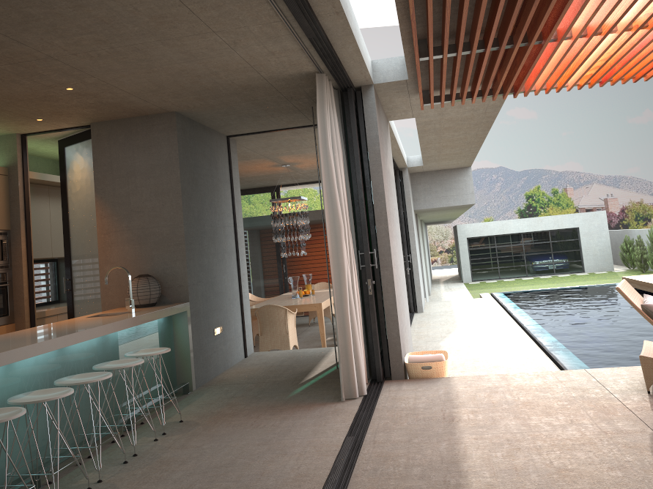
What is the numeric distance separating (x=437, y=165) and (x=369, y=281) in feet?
29.3

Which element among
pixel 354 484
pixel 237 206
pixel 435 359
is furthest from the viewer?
pixel 237 206

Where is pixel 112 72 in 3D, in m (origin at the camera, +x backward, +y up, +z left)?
(-5.24, 1.43, 1.78)

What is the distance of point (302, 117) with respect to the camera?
787 centimetres

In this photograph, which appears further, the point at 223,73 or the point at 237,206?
the point at 237,206

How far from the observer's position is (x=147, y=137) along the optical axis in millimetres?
6937

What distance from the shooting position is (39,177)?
7.80m

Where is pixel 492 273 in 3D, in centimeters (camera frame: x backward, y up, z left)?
(-3124, -135, -787)

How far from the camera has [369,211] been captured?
6.56 m

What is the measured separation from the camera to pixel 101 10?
3924mm

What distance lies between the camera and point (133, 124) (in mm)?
6960

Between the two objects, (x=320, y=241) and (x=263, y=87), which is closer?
(x=263, y=87)

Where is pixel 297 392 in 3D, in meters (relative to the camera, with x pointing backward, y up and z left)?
(-6.28, -1.39, 0.28)

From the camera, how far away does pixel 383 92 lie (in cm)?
695

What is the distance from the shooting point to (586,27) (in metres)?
4.65

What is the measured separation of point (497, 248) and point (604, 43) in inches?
1048

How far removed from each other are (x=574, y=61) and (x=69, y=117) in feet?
16.7

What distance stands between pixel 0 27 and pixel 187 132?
322cm

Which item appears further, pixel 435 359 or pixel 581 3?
pixel 435 359

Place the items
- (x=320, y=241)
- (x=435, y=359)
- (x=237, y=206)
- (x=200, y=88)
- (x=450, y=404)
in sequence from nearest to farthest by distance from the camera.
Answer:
(x=450, y=404) < (x=200, y=88) < (x=435, y=359) < (x=237, y=206) < (x=320, y=241)

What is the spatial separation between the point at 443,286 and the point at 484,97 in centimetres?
2378

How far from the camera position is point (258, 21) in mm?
4392

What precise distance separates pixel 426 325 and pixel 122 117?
7.53 m
